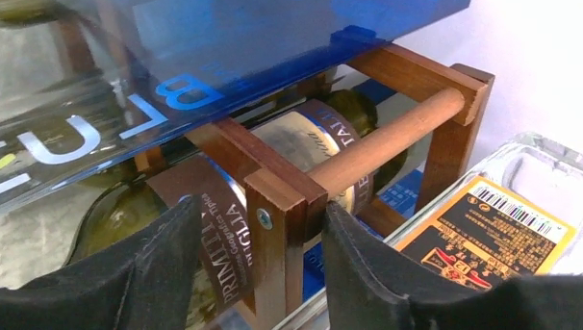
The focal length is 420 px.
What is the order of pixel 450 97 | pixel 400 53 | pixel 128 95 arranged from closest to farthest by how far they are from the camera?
1. pixel 128 95
2. pixel 450 97
3. pixel 400 53

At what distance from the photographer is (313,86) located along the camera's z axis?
0.221 m

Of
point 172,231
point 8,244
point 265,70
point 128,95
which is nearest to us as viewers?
point 172,231

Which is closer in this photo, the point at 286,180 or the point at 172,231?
the point at 172,231

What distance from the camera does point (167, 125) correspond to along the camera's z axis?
0.152 m

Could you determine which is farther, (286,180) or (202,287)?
(202,287)

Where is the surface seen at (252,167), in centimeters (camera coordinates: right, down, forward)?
(-1.4, 0.1, 15.1)

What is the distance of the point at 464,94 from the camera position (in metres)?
0.192

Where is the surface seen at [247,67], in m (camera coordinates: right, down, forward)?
(-0.017, -0.038, 0.161)

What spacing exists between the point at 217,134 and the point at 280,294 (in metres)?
0.066

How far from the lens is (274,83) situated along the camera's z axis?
0.564ft

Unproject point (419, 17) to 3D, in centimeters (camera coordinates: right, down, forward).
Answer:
(6.5, -7.5, 21.3)

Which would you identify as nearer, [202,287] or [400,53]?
[202,287]

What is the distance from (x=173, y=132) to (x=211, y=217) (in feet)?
0.132

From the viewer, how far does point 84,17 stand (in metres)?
0.122

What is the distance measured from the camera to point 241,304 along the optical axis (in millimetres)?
191

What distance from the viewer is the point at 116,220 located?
0.174 m

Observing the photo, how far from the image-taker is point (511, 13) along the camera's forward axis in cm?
32.1

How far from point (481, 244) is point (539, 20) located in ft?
0.684

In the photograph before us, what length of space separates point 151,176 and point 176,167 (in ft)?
0.038

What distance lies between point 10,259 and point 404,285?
29.9 centimetres

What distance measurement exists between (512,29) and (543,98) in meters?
0.058

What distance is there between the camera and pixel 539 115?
1.049 ft
